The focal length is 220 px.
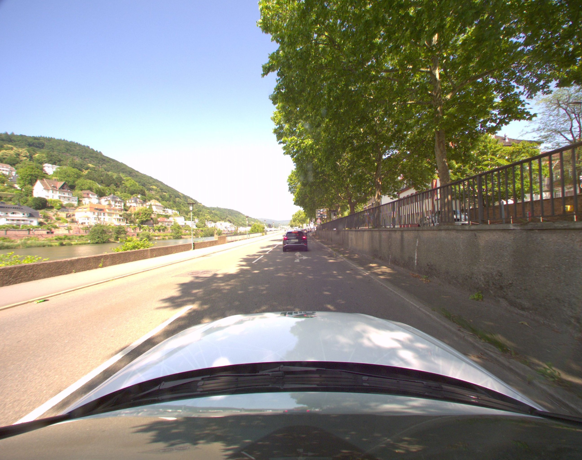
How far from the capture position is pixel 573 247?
275 centimetres

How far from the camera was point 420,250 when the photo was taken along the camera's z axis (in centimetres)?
620

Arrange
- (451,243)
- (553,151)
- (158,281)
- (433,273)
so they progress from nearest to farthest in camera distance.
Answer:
(553,151), (451,243), (433,273), (158,281)

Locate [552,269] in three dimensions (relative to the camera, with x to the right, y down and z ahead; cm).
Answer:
(351, 55, 297)

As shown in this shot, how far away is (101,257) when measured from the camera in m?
10.7

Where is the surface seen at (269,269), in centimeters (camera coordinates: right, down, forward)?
(-97, 156, 835)

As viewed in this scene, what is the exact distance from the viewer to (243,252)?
1579 cm

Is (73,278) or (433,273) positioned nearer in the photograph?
(433,273)

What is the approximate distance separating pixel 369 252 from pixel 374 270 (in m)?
3.60

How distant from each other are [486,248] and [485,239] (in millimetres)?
149

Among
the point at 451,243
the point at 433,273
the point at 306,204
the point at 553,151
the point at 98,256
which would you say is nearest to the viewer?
the point at 553,151

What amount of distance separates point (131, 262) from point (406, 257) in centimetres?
1367

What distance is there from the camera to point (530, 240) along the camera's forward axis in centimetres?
326

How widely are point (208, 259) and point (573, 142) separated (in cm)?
1335

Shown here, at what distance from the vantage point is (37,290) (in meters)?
6.46

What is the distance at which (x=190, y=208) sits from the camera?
19.6 meters

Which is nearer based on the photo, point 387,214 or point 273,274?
point 273,274

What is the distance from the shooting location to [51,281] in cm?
765

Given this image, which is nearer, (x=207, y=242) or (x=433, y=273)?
(x=433, y=273)

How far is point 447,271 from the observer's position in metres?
5.07

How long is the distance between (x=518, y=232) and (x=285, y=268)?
6.56 meters

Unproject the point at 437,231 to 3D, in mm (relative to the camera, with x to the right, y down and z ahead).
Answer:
(3550, 73, 5410)

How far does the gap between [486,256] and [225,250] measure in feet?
60.9
